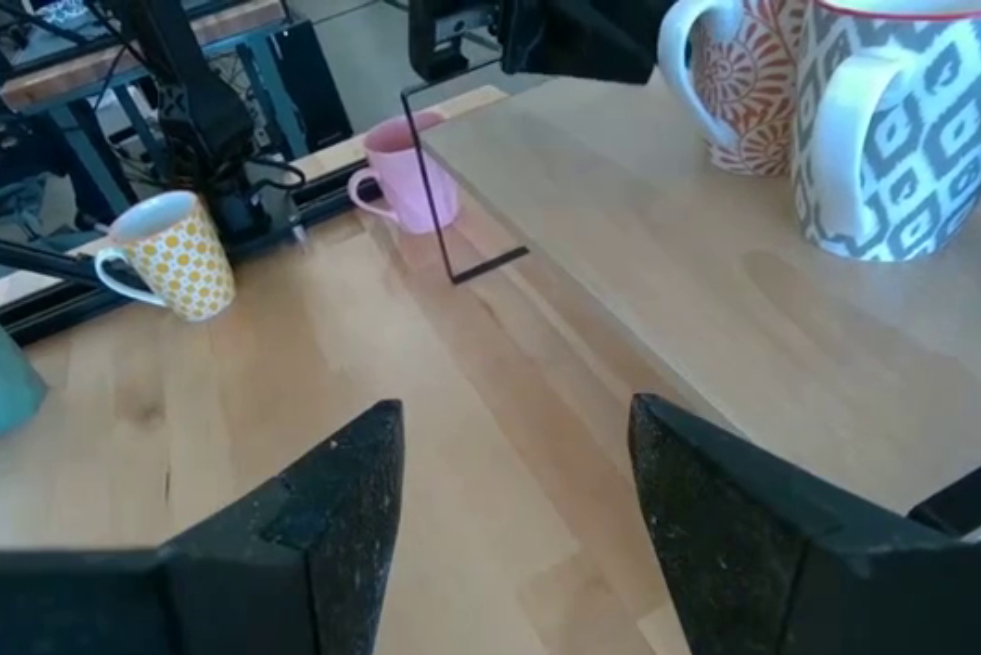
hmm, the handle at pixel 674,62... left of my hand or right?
right
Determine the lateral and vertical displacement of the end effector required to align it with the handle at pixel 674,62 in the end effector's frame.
10.0 cm to the right and 7.7 cm up
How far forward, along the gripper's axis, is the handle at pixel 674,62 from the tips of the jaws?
approx. 23.6 cm
